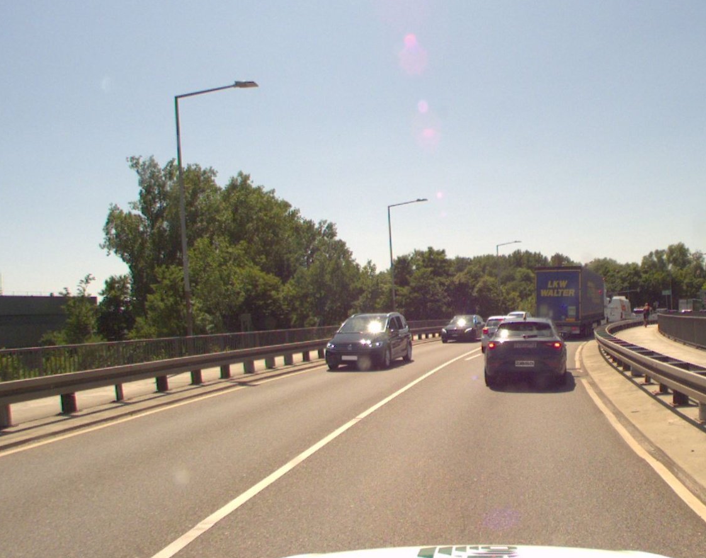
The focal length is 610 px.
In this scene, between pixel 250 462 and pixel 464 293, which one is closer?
pixel 250 462

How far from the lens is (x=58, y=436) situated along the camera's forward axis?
9.16 m

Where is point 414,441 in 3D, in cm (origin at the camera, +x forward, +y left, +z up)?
(743, -77, -198)

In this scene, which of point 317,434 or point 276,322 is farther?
point 276,322

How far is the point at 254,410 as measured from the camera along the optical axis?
10783 mm

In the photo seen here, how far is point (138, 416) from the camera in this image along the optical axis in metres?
10.8

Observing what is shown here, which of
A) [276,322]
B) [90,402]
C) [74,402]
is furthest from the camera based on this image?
[276,322]

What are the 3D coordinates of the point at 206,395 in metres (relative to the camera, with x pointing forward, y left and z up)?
(13.13, 2.89, -2.38)

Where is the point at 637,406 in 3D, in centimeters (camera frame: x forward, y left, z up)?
(845, -425, -187)

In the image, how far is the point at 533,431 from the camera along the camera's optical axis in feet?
24.8

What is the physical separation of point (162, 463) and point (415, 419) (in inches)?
140

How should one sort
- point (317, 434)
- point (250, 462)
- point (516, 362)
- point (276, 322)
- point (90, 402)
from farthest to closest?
point (276, 322)
point (90, 402)
point (516, 362)
point (317, 434)
point (250, 462)

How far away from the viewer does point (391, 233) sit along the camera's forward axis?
4002 cm

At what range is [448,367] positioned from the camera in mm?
17597

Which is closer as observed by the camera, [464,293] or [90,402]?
[90,402]

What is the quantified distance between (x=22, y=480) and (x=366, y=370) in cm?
1164

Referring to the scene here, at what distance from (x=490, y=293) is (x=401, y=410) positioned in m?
56.1

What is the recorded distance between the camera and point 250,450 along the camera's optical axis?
7.46 meters

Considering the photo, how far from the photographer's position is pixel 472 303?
61918 millimetres

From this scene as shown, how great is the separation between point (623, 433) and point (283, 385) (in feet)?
29.2

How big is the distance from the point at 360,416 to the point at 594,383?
5.61 meters

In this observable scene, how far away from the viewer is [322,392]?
12.7 metres

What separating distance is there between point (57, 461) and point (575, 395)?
26.2 ft
